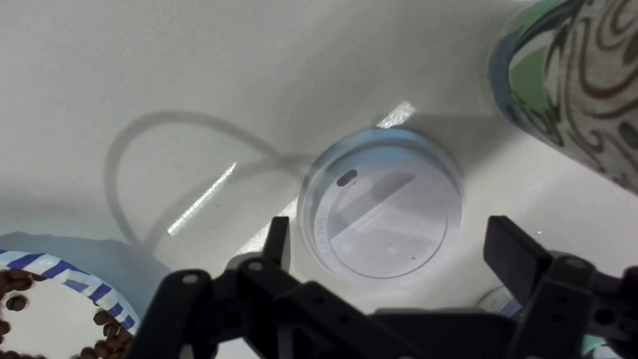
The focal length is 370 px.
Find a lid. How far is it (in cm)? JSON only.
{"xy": [384, 215], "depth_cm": 20.2}
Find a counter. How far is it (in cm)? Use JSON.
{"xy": [224, 60], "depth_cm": 17.0}
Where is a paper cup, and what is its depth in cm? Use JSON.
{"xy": [573, 94], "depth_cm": 10.9}
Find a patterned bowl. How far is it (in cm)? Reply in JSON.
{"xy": [55, 269], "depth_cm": 16.1}
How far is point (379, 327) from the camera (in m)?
0.079
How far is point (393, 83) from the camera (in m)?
0.178
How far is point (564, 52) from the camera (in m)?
0.114
